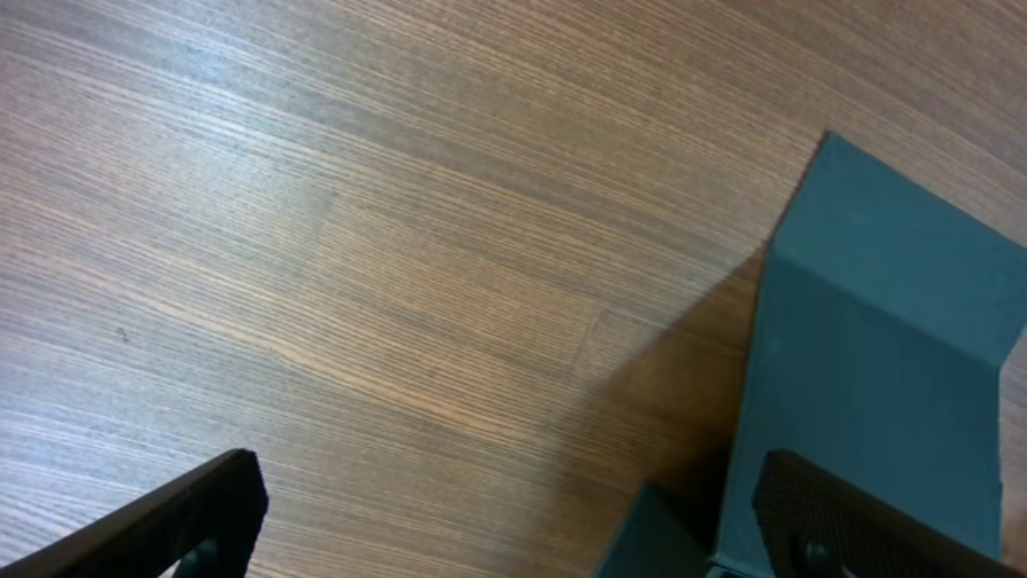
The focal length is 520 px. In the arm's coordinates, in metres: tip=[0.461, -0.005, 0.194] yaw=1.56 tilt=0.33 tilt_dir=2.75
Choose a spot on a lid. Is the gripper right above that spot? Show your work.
Lid: pixel (883, 336)
Spot straight below the gripper: (466, 297)
Gap right in the picture ≈ 0.266 m
Gap up in the picture ≈ -0.028 m
Picture right, in the arm's axes = (cos(yaw), sin(yaw)) = (cos(1.56), sin(1.56)) = (0.011, 1.000)
Picture up, in the arm's axes = (-sin(yaw), cos(yaw)) = (-1.000, 0.011)
Move = gap right × picture right + gap up × picture up = 0.266 × (0.011, 1.000) + (-0.028) × (-1.000, 0.011) = (0.031, 0.266) m
New position = tip + move = (0.461, -0.005) + (0.031, 0.266) = (0.492, 0.261) m
Distance to move = √(0.031² + 0.266²) = 0.268 m
Lined up (within 0.02 m)? 0.268 ≥ 0.02, so no
